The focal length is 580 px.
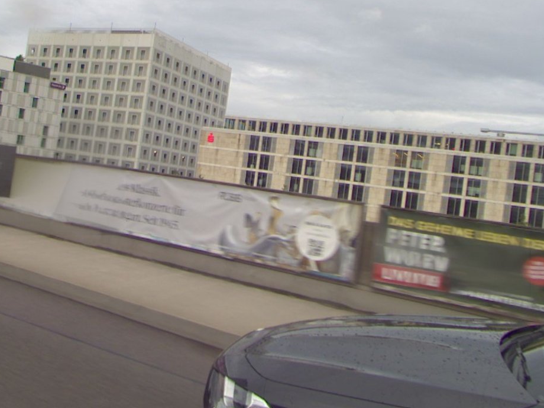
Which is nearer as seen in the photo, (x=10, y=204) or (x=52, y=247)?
(x=52, y=247)

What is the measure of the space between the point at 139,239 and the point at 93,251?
0.65 metres

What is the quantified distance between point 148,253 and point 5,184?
2.94 metres

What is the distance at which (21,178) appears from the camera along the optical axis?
8.79 meters

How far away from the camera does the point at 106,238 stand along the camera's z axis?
8.13 m

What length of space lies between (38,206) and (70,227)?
694 mm

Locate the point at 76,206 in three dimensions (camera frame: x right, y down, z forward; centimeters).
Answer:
(-298, 4, 836)

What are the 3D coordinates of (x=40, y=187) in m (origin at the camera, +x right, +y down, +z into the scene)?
(-3.66, -0.23, 8.64)

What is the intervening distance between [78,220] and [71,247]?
634 millimetres

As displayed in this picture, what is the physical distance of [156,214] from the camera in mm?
7811

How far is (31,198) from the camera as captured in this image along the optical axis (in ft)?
28.6

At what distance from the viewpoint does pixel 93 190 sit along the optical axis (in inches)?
325

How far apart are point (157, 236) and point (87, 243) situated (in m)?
1.26

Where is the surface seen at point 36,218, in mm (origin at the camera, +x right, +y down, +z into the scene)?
(-3721, 230, 8669)

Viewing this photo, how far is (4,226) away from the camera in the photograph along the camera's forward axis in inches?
349

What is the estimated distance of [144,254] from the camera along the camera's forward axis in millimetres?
7900

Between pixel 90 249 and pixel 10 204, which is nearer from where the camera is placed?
pixel 90 249

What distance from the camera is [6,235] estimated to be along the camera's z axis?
8.09 m

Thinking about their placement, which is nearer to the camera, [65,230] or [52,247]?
[52,247]

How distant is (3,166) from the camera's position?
29.4ft

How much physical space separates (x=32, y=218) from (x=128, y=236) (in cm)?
186
